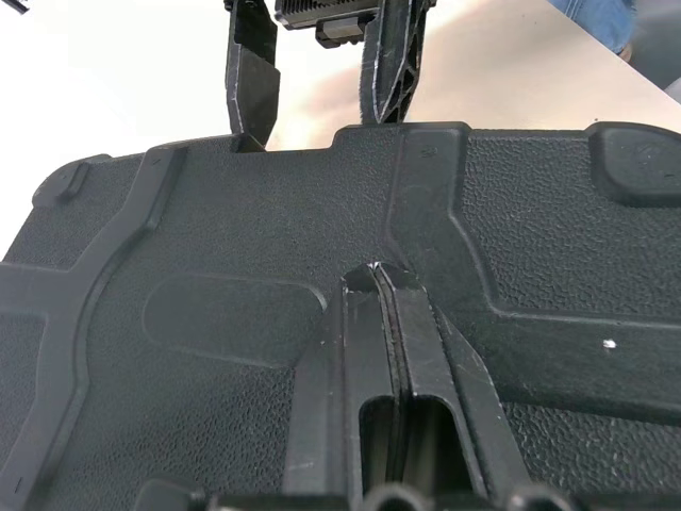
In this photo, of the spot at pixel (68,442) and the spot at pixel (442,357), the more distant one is the spot at pixel (68,442).
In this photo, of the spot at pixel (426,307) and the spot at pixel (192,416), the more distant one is the spot at pixel (192,416).
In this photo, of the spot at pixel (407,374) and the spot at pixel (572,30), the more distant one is the spot at pixel (572,30).
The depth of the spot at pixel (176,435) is 11 cm.
